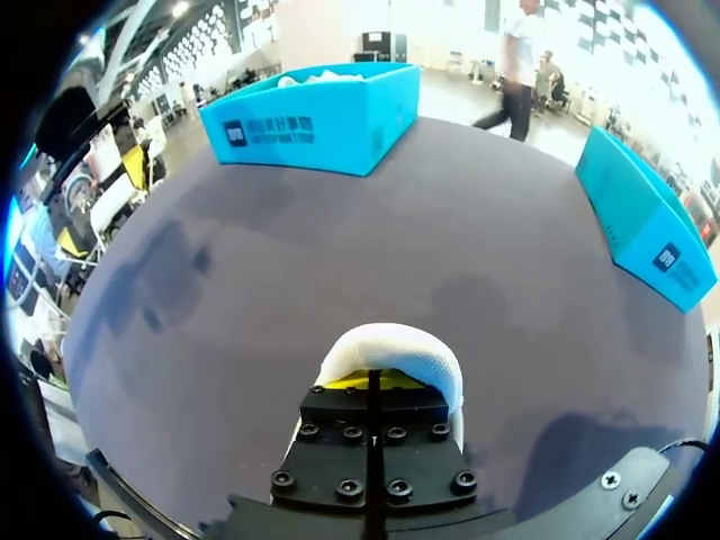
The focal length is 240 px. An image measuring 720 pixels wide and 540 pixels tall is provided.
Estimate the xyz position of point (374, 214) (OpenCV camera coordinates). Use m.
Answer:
(-0.002, -0.073, 0.271)

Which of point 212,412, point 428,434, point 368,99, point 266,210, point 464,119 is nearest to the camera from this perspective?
point 428,434

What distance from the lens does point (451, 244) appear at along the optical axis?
243mm

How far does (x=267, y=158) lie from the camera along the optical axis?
1.125ft

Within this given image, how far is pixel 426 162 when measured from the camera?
339 mm

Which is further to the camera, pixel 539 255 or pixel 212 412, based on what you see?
pixel 539 255

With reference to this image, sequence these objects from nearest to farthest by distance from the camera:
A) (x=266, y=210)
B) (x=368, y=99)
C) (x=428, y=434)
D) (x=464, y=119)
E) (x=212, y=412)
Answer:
(x=428, y=434) → (x=212, y=412) → (x=368, y=99) → (x=266, y=210) → (x=464, y=119)

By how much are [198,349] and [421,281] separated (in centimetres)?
23.3

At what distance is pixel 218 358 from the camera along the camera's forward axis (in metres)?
0.177

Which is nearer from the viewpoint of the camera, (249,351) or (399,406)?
(399,406)

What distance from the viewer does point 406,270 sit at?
8.91 inches

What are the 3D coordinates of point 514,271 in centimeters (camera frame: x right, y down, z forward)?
(14.8, -0.5, 22.2)

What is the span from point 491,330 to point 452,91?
510.2 centimetres

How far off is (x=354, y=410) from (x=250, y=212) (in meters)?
0.304

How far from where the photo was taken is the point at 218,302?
21.0cm

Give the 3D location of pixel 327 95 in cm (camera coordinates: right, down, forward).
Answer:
(-5.9, -22.3, 22.4)

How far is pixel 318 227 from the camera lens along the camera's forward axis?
0.262 meters

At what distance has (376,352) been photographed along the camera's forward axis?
9.3 cm

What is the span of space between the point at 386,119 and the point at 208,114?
0.342 metres

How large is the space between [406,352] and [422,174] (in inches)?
11.59

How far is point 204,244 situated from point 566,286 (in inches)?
18.08

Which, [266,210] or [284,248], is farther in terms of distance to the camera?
[266,210]

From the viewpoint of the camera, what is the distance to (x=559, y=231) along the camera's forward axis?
0.844 feet
